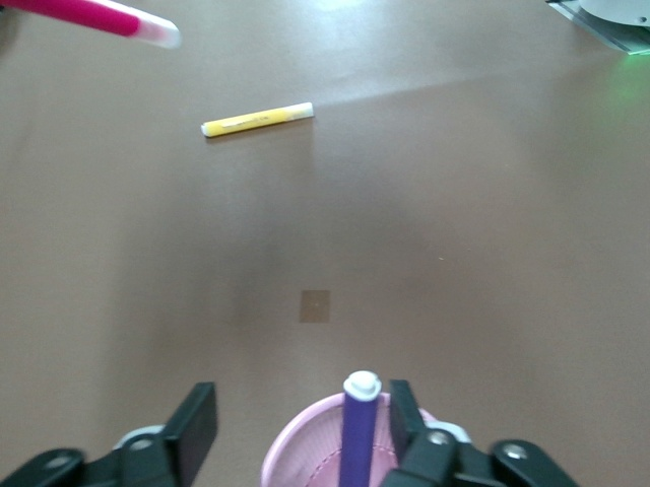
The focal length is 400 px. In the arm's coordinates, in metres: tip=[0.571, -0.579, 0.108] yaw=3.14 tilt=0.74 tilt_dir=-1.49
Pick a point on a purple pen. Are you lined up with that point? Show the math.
Purple pen: pixel (359, 437)
Going straight down, the gripper lands at: (309, 410)
Gap right in the image ≈ 0.022 m
Gap up in the image ≈ -0.015 m
Image right, in the arm's axes = (cos(yaw), sin(yaw)) = (cos(3.14), sin(3.14)) = (-1.000, 0.002)
Image up, in the arm's axes = (-sin(yaw), cos(yaw)) = (-0.002, -1.000)
Move = gap right × image right + gap up × image up = 0.022 × (-1.000, 0.002) + (-0.015) × (-0.002, -1.000) = (-0.022, 0.015) m
Goal = tip + move = (0.571, -0.579) + (-0.022, 0.015) = (0.549, -0.564) m
Distance to move = √((-0.022)² + 0.015²) = 0.027 m
Lined up (within 0.02 m)? 0.027 ≥ 0.02, so no
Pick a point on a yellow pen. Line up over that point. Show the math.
Yellow pen: pixel (257, 120)
Going straight down, the gripper lands at: (309, 410)
Gap right in the image ≈ -0.080 m
Gap up in the image ≈ 0.357 m
Image right, in the arm's axes = (cos(yaw), sin(yaw)) = (cos(3.14), sin(3.14)) = (-1.000, 0.002)
Image up, in the arm's axes = (-sin(yaw), cos(yaw)) = (-0.002, -1.000)
Move = gap right × image right + gap up × image up = -0.080 × (-1.000, 0.002) + 0.357 × (-0.002, -1.000) = (0.079, -0.357) m
Goal = tip + move = (0.571, -0.579) + (0.079, -0.357) = (0.650, -0.936) m
Distance to move = √(0.079² + (-0.357)²) = 0.366 m
Lined up before the move (within 0.02 m)? 0.366 ≥ 0.02, so no
